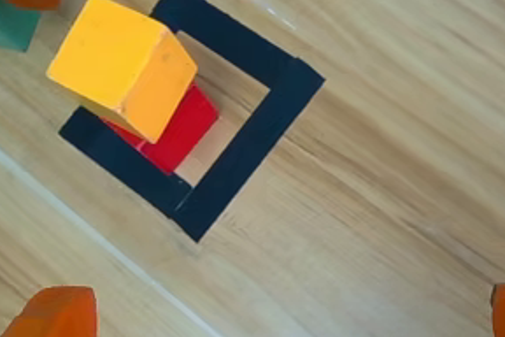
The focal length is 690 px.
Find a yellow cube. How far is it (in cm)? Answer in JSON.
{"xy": [121, 58], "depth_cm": 27.3}
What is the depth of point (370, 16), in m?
0.338
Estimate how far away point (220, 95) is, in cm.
35.0
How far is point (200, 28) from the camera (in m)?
0.358
